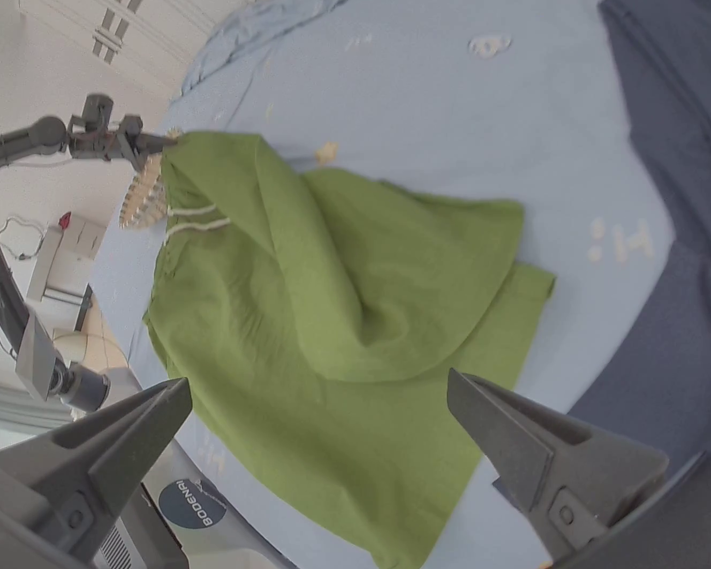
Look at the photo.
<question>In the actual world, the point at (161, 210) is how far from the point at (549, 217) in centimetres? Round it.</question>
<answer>62 cm</answer>
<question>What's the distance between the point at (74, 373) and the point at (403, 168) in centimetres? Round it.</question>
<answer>62 cm</answer>
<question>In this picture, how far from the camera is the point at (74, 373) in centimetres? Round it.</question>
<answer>33 cm</answer>
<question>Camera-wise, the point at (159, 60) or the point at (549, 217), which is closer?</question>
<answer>The point at (549, 217)</answer>
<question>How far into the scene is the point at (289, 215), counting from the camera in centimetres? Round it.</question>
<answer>23 cm</answer>
